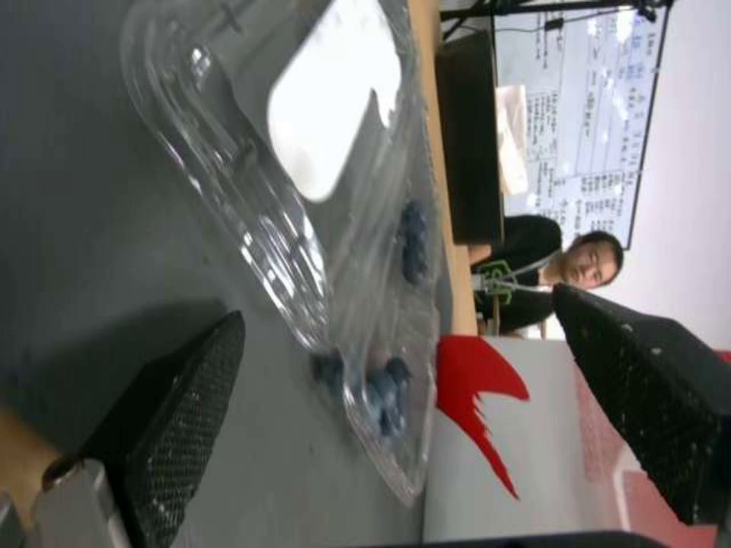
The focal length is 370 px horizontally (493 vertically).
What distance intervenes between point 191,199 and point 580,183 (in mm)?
2920

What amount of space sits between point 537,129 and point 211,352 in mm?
2738

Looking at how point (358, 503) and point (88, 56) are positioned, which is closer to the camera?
point (88, 56)

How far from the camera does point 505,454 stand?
0.335 meters

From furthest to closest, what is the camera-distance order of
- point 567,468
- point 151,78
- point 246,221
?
point 567,468
point 246,221
point 151,78

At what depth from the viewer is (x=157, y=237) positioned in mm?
100

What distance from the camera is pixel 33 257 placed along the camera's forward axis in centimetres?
7.3

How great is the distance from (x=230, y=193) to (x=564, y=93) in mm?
2652

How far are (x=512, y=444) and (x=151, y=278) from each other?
1.075 ft

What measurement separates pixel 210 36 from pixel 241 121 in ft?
0.073

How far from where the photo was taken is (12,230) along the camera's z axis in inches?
2.77

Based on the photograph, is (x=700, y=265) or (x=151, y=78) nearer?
(x=151, y=78)

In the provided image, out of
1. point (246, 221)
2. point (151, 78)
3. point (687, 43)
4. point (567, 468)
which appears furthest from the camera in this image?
point (687, 43)

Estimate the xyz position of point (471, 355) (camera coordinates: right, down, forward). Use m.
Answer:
(0.115, 0.063, 0.400)

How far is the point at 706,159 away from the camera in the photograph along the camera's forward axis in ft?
7.305

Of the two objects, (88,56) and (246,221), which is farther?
(246,221)

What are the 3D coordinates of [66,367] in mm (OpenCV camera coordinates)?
(-64, 15, 78)

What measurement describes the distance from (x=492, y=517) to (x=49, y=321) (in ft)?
1.088

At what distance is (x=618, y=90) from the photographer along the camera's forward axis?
2.196 meters

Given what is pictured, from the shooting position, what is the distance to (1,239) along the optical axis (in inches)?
2.71

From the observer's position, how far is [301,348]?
16.5 cm

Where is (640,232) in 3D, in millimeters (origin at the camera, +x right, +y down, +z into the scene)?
(1900, -230, 2527)

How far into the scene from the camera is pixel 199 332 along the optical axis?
0.366ft
